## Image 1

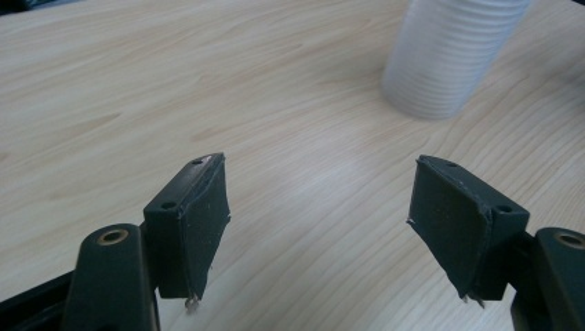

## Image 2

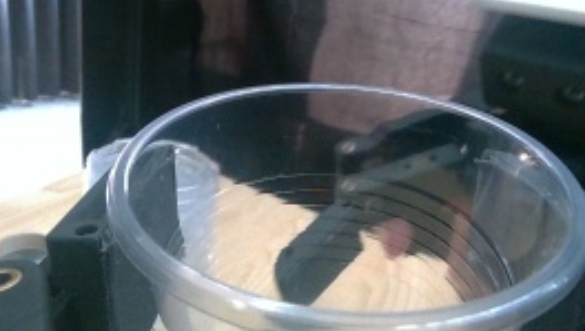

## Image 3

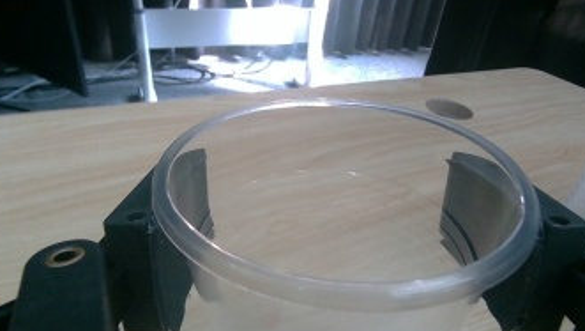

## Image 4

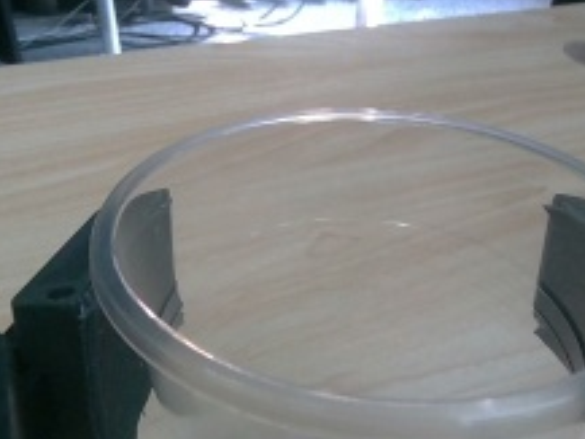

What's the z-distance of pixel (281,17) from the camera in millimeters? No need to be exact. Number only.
2022

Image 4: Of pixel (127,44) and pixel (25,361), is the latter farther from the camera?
no

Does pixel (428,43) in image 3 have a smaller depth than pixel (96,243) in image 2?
no

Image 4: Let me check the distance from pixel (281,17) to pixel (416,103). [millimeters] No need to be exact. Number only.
1833

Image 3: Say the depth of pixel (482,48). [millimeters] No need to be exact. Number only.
1347

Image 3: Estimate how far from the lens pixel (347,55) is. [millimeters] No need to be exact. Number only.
2417

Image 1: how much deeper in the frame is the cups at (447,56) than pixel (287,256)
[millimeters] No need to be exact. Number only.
34

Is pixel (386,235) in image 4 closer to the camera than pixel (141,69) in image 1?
yes

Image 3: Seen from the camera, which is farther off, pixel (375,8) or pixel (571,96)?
pixel (375,8)

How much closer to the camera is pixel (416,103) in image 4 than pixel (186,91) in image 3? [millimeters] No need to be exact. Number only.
1464

